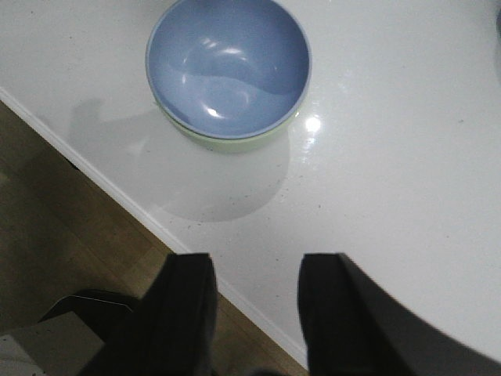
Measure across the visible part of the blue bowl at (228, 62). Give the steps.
True size ≈ 13.1 cm
Edges: (146, 70), (309, 70)
Size in the image = 309 − 146 = 163 px
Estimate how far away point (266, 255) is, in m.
0.323
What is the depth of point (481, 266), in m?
0.320
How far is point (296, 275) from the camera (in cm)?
31.6
